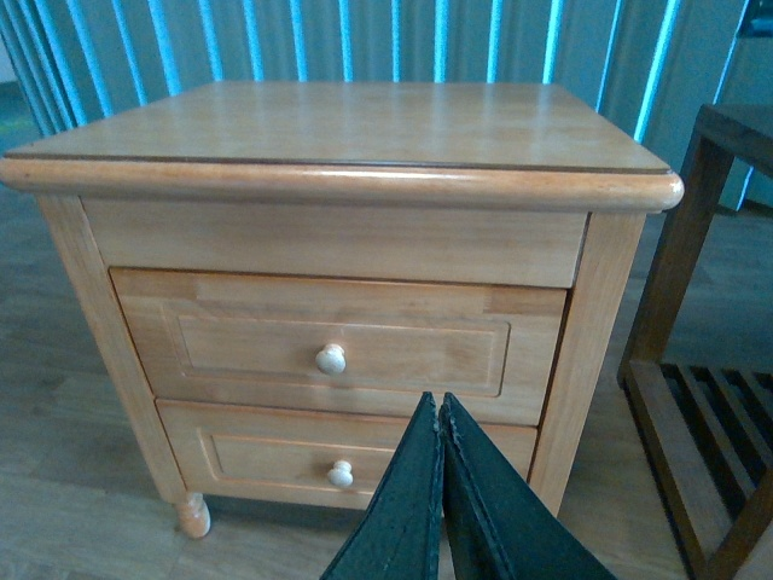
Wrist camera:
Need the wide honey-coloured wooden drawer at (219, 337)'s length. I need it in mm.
About 369 mm.
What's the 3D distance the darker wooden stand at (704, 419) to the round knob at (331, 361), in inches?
About 24.4 in.
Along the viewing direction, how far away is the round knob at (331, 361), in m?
About 0.396 m.
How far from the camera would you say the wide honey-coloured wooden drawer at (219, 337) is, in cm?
About 42.1 cm.
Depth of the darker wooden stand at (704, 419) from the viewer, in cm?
About 70.9 cm.
